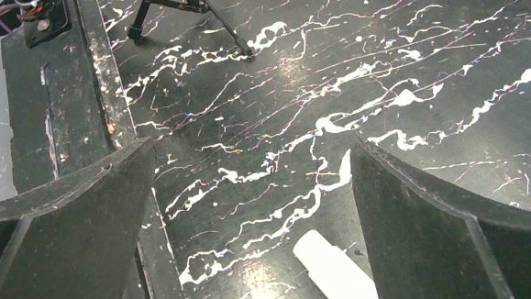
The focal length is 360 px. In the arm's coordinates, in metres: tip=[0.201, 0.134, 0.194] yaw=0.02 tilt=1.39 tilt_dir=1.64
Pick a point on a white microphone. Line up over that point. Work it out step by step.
White microphone: at (337, 274)
Spot straight below the gripper: (306, 225)
Offset right in the picture: about 0.023 m
Offset up in the picture: about -0.038 m
Picture right, in the arm's axes = (cos(yaw), sin(yaw)) = (cos(0.02), sin(0.02)) = (1.000, 0.020)
Picture up, in the arm's axes = (-sin(yaw), cos(yaw)) = (-0.020, 1.000)
Move = offset right * picture right + offset up * picture up = 0.023 * (1.000, 0.020) + (-0.038) * (-0.020, 1.000) = (0.024, -0.038) m
New position = tip + move = (0.201, 0.134) + (0.024, -0.038) = (0.225, 0.096) m
Distance to move = sqrt(0.024^2 + (-0.038)^2) = 0.045 m
Lined up to begin with (within 0.02 m)? 0.045 >= 0.02, so no
